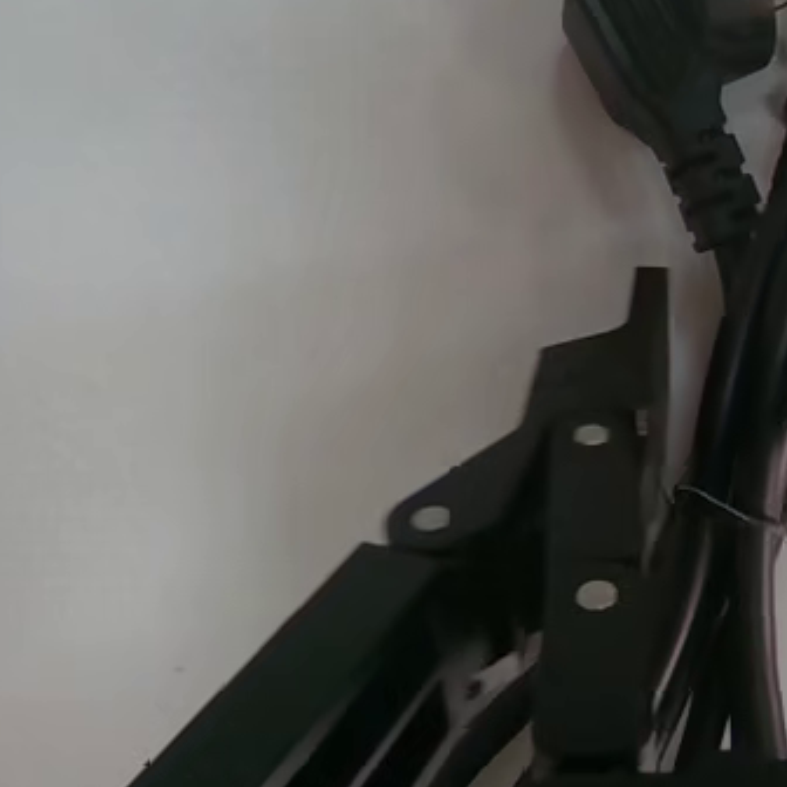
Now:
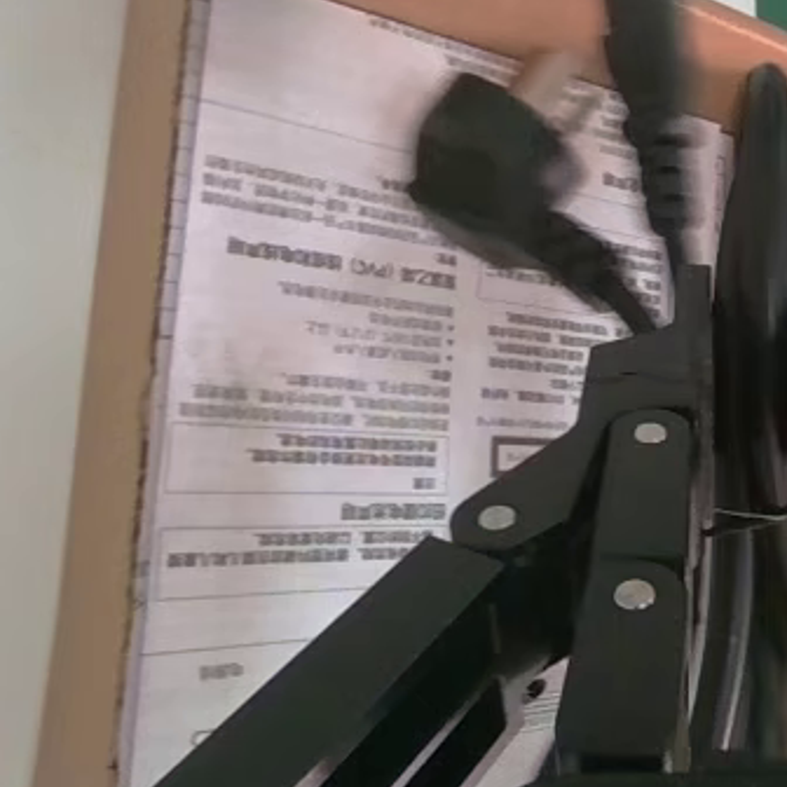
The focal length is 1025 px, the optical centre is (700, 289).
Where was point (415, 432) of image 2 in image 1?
out of view
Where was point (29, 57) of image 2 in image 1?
out of view
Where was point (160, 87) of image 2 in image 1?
out of view
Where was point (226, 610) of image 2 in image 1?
out of view
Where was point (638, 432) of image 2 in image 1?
on the gripper
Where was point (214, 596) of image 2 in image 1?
out of view
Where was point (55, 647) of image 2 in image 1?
out of view
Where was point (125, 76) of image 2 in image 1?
out of view
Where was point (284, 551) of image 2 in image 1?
out of view
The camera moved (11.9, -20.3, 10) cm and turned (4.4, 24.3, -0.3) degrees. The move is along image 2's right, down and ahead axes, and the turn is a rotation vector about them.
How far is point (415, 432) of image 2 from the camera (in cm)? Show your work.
Match in image 1: out of view, so can't triangulate
Estimated depth ≈ 23.4 cm
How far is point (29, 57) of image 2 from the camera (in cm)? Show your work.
Match in image 1: out of view, so can't triangulate
Estimated depth ≈ 19.6 cm
